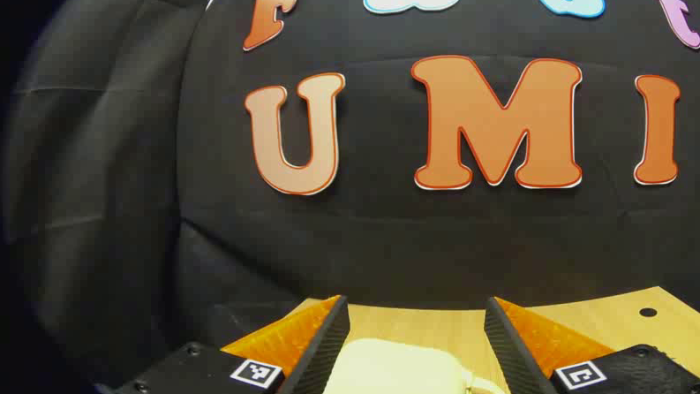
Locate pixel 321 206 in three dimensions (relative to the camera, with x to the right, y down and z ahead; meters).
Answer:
(-0.074, 0.027, 0.728)

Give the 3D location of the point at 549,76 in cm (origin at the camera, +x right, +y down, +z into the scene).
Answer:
(40.2, -29.3, 43.0)

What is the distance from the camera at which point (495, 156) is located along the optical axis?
52.8cm

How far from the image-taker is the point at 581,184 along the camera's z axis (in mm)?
451

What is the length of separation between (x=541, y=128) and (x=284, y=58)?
2.197 ft

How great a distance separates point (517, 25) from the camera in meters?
0.438

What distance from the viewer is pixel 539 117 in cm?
46.5

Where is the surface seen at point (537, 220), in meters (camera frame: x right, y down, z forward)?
(0.404, 0.063, 0.517)

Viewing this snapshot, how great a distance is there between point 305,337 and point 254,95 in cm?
77.4

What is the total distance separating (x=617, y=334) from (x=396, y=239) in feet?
2.041

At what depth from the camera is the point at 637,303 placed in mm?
412

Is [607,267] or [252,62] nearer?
[607,267]

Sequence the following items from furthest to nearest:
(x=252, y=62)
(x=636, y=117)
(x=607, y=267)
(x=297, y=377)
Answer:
(x=252, y=62) > (x=607, y=267) > (x=636, y=117) > (x=297, y=377)

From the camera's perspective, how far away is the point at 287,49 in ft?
2.171

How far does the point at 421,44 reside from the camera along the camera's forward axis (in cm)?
53.1

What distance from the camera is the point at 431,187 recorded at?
60.1cm

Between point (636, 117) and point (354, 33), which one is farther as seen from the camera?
point (354, 33)

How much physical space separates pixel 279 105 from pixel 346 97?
0.636ft

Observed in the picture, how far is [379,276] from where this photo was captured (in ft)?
2.387

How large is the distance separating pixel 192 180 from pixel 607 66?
1236 millimetres

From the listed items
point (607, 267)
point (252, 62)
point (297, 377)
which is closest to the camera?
point (297, 377)

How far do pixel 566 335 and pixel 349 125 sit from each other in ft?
2.059

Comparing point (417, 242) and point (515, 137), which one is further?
point (417, 242)
